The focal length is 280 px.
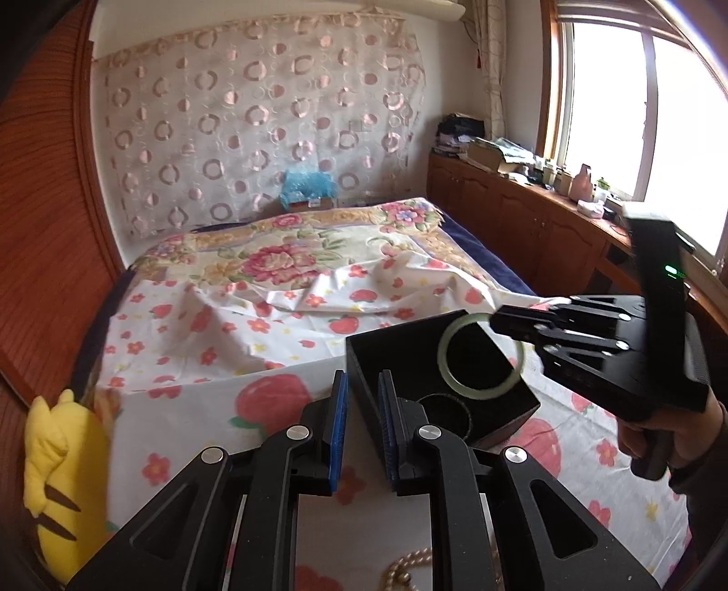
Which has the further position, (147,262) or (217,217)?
(217,217)

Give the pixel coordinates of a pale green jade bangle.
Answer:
[473,393]

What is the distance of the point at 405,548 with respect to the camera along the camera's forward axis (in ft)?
0.497

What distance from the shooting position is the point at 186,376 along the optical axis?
499 mm

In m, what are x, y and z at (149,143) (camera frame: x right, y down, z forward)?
(-1.406, -1.093, 1.189)

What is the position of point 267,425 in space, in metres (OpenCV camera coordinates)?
(-0.089, 0.107, 0.233)

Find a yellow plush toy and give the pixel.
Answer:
(64, 459)

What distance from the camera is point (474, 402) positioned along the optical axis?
24.0cm

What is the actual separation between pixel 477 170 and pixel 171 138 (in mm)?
2036

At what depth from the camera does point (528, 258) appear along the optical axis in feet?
4.578

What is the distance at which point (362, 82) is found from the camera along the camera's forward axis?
1.460 metres

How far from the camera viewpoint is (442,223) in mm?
1263

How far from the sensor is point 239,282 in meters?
0.844

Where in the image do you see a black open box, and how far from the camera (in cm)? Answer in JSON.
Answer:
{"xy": [364, 350], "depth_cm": 25.1}

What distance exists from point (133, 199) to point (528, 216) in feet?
8.353

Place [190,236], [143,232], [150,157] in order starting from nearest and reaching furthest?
1. [190,236]
2. [150,157]
3. [143,232]

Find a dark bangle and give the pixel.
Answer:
(444, 412)

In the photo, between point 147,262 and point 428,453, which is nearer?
point 428,453

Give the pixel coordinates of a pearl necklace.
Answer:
(410, 564)

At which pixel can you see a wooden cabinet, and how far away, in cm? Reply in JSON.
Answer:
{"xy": [523, 227], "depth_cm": 136.5}

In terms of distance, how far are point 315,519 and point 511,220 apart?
170.7 centimetres

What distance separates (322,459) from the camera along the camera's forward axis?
0.073 metres

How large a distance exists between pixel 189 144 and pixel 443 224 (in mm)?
1666
